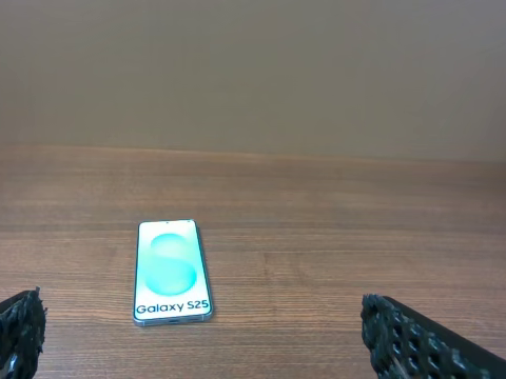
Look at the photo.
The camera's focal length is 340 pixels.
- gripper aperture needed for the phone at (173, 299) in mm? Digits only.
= 70
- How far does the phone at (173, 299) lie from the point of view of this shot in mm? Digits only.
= 310
